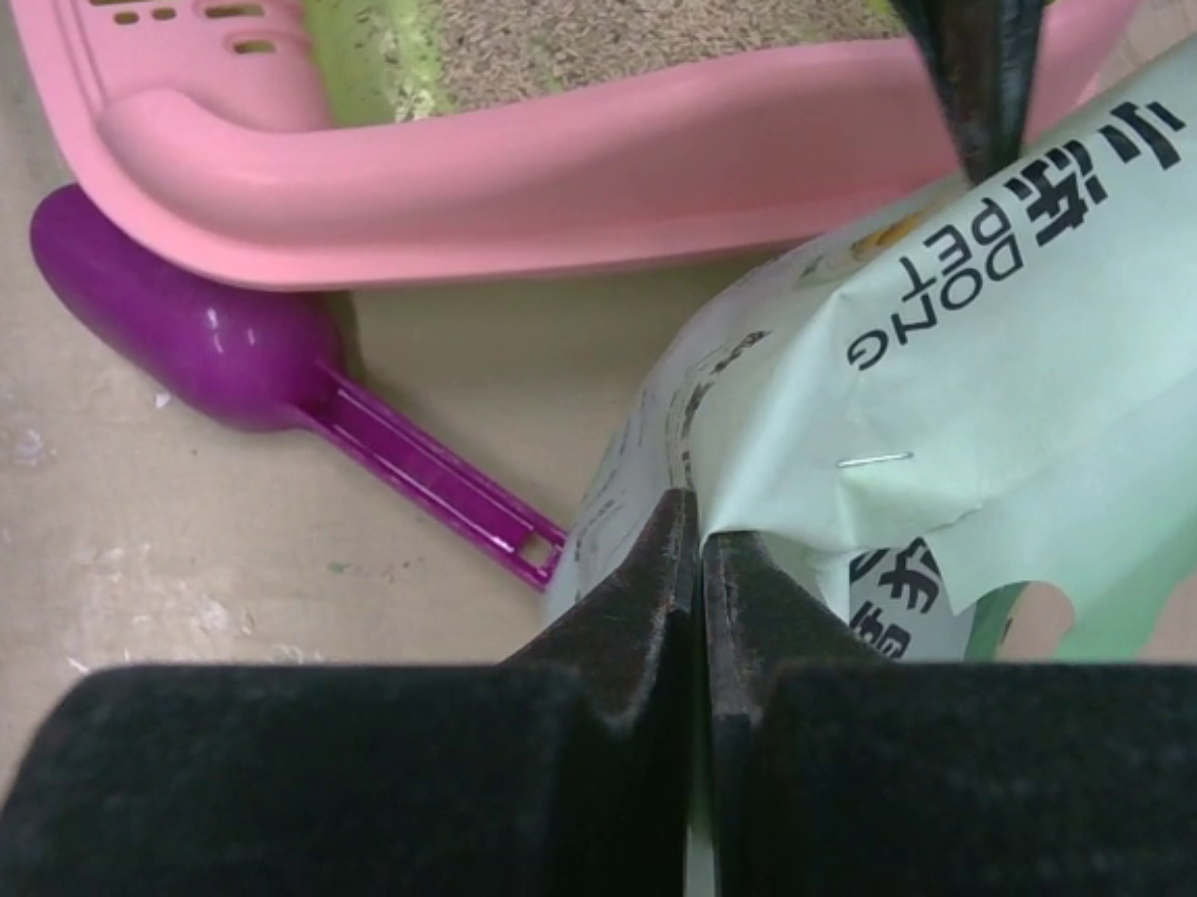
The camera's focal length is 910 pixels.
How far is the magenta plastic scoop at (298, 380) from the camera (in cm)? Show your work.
Physical size: about 4.4 cm
Edge pixels: (273, 430), (330, 321)
Size in pixels = sqrt((330 - 273)^2 + (430 - 321)^2) = 123 px
Depth = focal length * physical size / size in pixels = 910 * 4.4 / 123 = 32.6 cm
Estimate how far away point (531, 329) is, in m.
0.36
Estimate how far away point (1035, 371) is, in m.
0.14
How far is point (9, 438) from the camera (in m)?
0.32
